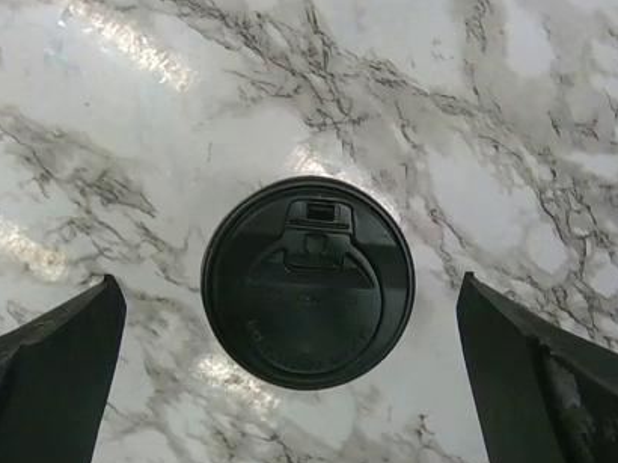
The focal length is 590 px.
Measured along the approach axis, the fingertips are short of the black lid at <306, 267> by 59 millimetres.
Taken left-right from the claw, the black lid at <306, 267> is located 4 millimetres to the right.
